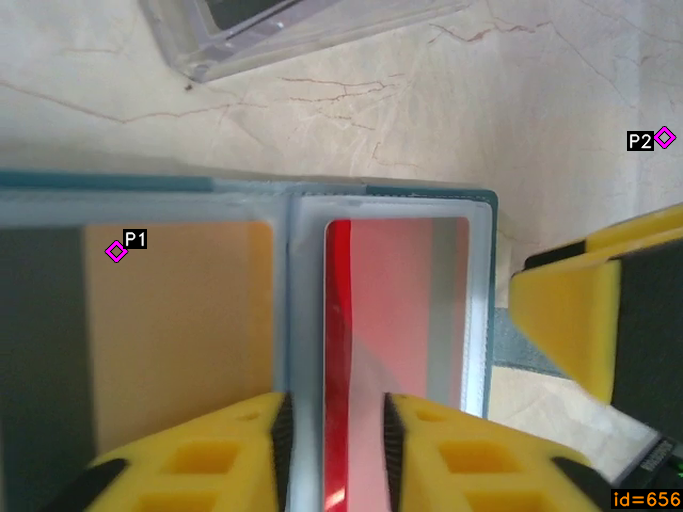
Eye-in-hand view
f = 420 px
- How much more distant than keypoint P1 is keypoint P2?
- 0.167 m
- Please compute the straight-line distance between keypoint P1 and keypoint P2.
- 0.293 m
